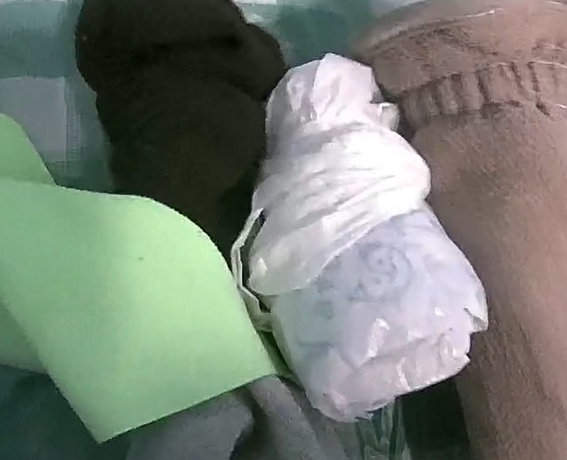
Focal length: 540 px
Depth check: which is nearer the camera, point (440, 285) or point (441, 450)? point (440, 285)
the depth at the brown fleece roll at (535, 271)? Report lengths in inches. approximately 4.7 inches
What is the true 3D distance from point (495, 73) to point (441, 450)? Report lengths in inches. approximately 4.3 inches
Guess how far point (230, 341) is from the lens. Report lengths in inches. approximately 4.1 inches
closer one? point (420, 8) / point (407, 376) point (407, 376)
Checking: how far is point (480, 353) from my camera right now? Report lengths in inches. approximately 4.7 inches
